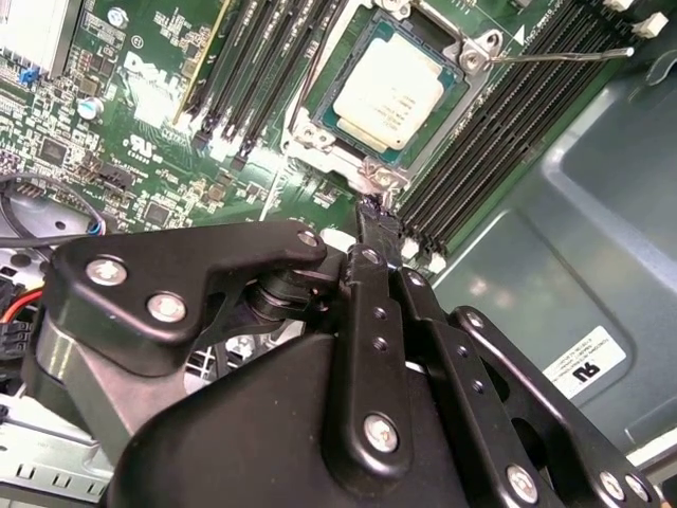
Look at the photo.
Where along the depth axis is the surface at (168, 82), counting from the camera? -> That's 198mm.
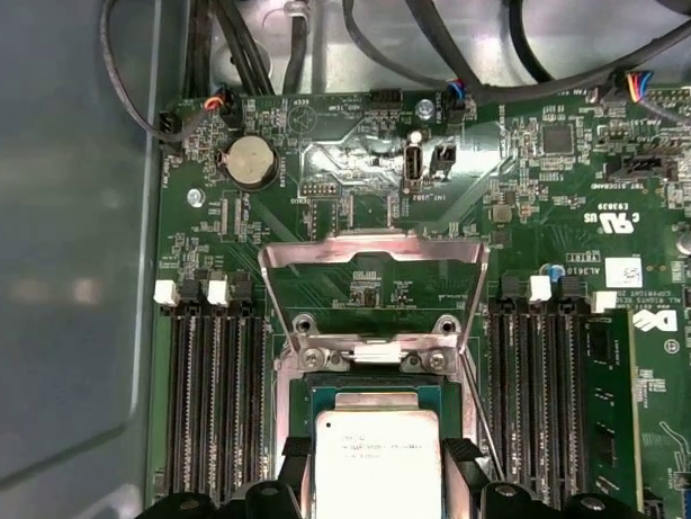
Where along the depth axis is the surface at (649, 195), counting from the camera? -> That's 171mm.
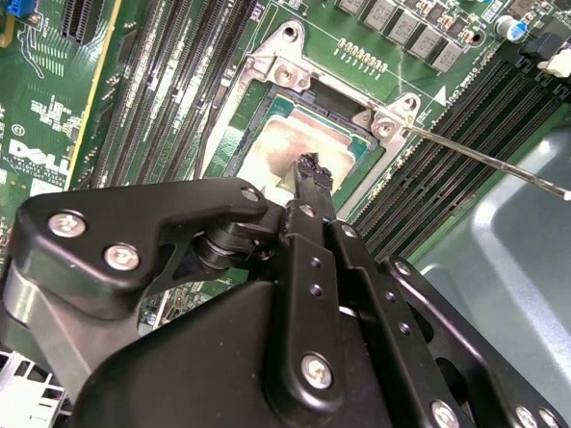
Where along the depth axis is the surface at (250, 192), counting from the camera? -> That's 117mm.
